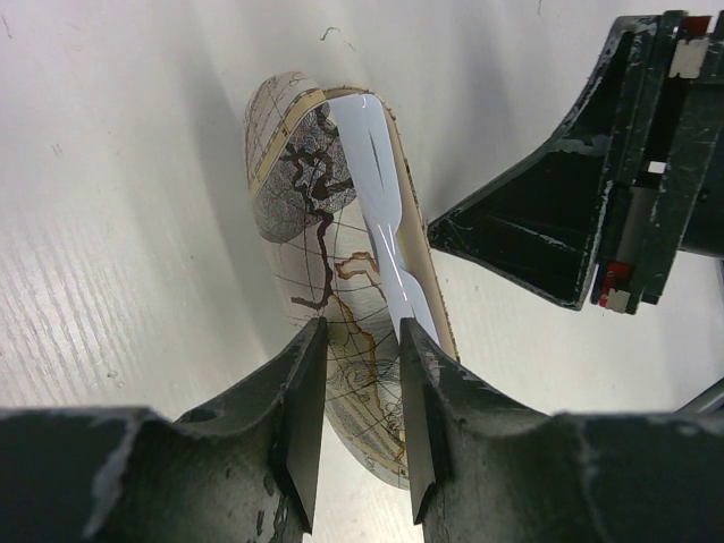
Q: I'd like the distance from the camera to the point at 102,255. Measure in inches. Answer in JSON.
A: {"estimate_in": 6.9}
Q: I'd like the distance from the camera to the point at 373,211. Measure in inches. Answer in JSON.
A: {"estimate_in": 5.8}
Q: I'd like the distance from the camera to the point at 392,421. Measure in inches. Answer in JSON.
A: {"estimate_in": 6.2}
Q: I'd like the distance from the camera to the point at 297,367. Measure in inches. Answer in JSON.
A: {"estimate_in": 3.9}
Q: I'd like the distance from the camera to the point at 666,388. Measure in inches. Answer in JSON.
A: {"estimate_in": 12.9}
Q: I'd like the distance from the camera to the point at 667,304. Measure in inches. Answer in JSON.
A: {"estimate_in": 12.5}
